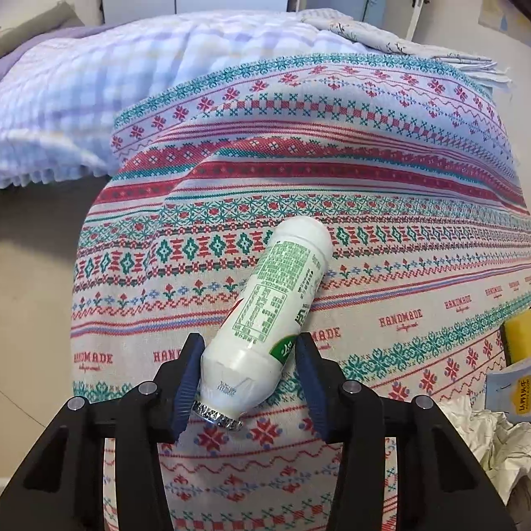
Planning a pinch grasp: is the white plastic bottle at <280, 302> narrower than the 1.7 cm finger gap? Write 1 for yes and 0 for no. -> 0
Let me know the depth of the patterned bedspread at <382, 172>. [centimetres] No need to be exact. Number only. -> 19
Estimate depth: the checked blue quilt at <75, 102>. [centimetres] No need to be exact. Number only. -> 20
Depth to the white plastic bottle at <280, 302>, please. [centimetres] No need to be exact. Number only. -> 11
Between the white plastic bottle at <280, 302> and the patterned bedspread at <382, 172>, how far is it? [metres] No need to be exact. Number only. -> 0.17
